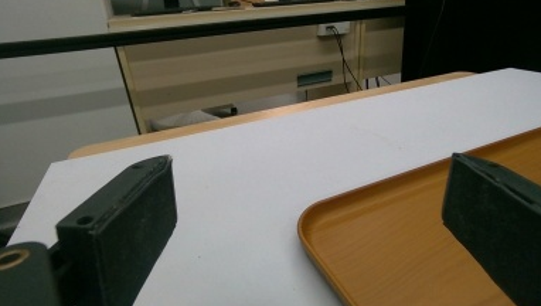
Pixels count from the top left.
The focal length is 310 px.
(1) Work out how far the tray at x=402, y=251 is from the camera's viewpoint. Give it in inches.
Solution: 7.8 in or so.
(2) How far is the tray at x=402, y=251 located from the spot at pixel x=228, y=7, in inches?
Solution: Roughly 53.9 in.
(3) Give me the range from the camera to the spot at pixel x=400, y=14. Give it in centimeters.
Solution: I'd estimate 129.5 cm.
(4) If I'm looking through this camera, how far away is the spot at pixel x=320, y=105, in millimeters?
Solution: About 542 mm.
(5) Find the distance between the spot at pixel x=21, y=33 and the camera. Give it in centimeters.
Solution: The spot at pixel x=21, y=33 sits about 105.8 cm away.
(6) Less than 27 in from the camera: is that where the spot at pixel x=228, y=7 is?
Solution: No
